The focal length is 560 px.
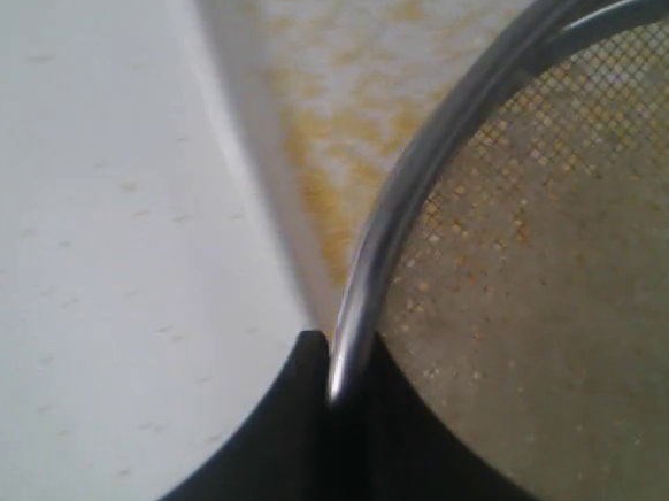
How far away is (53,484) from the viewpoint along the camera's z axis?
0.674ft

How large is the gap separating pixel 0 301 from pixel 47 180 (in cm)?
4.5

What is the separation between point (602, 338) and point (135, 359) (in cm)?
15.3

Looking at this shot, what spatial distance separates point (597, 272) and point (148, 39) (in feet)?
0.540

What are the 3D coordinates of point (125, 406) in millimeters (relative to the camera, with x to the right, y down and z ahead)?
(-75, 56, 207)

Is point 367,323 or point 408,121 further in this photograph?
point 408,121

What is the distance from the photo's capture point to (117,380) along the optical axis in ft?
0.675

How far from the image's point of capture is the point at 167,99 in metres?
0.202

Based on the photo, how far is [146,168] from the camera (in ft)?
0.664

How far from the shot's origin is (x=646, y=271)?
14.9cm

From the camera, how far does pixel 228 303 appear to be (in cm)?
20.9

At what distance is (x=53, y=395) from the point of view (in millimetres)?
203

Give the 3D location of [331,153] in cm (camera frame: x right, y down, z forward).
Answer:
(-0.1, -3.6, 20.7)

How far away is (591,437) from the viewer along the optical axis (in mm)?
150

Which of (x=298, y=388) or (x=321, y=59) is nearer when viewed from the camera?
(x=298, y=388)

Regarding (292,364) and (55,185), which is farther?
(55,185)

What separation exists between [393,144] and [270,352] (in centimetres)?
9.0

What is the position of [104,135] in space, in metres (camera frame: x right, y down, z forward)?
(-0.082, -0.041, 0.200)

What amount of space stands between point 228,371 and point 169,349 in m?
0.023

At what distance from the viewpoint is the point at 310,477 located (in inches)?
2.75

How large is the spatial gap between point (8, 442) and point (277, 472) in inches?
6.88
